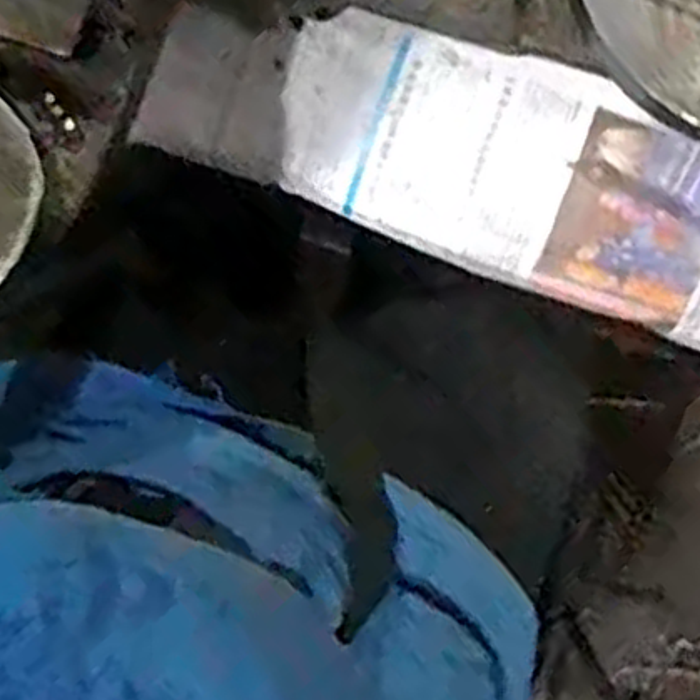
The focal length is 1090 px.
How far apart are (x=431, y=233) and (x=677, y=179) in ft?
0.440

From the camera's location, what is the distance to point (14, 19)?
0.438 meters

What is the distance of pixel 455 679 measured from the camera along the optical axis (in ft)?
1.886

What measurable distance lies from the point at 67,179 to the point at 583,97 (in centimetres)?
26.4

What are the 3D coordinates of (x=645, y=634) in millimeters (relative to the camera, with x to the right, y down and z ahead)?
(347, 327, 1312)

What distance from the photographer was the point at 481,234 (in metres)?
0.583

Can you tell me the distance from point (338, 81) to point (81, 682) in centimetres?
33.5

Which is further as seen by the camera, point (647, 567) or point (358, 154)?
point (647, 567)

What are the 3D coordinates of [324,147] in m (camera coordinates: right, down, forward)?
(-0.014, -0.109, 0.576)

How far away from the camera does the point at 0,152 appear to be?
1.391 ft

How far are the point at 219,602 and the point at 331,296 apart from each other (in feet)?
0.817

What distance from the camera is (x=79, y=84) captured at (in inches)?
17.57

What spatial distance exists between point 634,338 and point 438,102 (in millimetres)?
226

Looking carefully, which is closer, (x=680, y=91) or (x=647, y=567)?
(x=680, y=91)

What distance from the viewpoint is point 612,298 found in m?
0.583

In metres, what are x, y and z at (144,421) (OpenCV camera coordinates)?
(-0.108, 0.036, 0.592)

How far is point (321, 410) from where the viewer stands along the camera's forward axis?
64.7cm

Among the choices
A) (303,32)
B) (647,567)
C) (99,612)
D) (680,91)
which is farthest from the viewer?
(647,567)

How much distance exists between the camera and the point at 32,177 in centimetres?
42.3

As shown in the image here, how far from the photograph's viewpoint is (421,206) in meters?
0.585

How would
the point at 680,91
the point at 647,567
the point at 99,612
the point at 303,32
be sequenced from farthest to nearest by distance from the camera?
the point at 647,567 > the point at 303,32 > the point at 680,91 > the point at 99,612

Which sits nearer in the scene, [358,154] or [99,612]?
[99,612]
